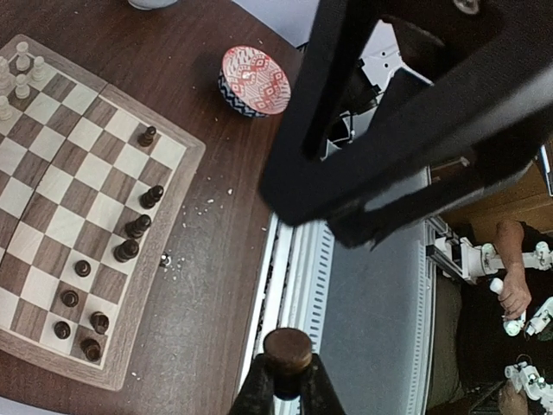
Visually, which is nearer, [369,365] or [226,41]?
[226,41]

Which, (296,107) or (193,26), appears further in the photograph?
(193,26)

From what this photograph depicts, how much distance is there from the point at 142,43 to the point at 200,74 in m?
0.10

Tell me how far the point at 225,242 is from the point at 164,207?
0.311ft

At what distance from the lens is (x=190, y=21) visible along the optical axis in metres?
0.39

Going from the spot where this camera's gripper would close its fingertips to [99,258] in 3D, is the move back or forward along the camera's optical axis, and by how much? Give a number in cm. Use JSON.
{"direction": "forward", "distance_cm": 13.7}

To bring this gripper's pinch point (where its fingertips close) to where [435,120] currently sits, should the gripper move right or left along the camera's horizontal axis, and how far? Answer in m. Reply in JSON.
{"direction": "right", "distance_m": 0.024}

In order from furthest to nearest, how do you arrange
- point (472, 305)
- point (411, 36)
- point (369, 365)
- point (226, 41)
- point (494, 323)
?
point (472, 305) > point (494, 323) > point (369, 365) > point (226, 41) > point (411, 36)

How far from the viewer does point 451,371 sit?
74.2cm

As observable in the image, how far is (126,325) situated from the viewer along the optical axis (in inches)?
9.10

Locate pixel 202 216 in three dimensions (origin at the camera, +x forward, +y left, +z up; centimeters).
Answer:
(33.9, 9.8, -0.1)

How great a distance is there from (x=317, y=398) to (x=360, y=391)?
1.559 ft

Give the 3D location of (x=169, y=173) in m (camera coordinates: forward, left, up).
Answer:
(0.296, 0.124, 0.046)

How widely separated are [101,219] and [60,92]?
0.484 ft

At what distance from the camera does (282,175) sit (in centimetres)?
6.2

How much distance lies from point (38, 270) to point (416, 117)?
0.28m

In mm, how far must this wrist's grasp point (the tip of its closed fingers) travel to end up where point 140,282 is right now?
210

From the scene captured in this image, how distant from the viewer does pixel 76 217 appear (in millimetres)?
222

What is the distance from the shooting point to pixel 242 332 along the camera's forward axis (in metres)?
0.34

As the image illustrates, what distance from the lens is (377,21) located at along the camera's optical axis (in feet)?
0.21

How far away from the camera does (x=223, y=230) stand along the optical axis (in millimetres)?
353

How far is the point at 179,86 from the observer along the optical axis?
0.35m

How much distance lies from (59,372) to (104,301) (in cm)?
8.2

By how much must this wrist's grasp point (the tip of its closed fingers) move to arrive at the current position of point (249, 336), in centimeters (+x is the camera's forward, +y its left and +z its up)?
(24.6, 4.5, -9.7)

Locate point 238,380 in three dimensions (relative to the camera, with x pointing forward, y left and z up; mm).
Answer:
(314, 56, -201)

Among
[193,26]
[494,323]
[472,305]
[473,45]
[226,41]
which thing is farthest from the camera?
[472,305]

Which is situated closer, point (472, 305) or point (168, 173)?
point (168, 173)
